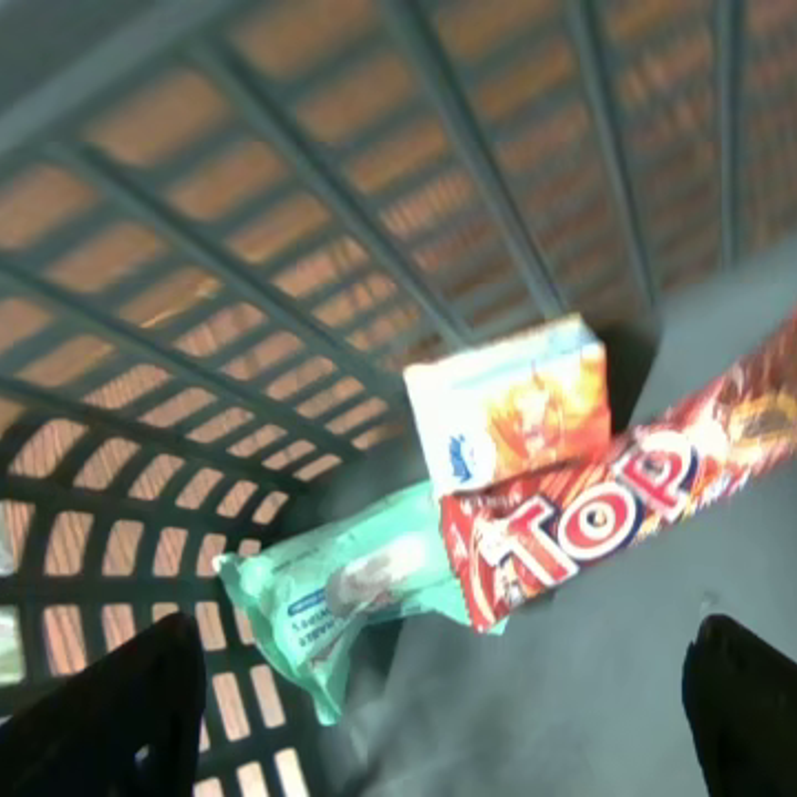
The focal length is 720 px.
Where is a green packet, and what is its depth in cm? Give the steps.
Location: (357, 574)
Opposite edges: (258, 645), (452, 575)
Apparent size = √((452 - 258)² + (645 - 575)²) = 206 px
Physical size ≈ 8.5 cm
Depth = focal length × physical size / apparent size = 720 × 8.5 / 206 = 29.7 cm
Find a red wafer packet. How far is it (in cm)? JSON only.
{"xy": [550, 521], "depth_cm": 26.7}
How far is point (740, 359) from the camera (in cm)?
28.7
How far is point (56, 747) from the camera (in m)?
0.062
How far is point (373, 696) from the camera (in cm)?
31.4
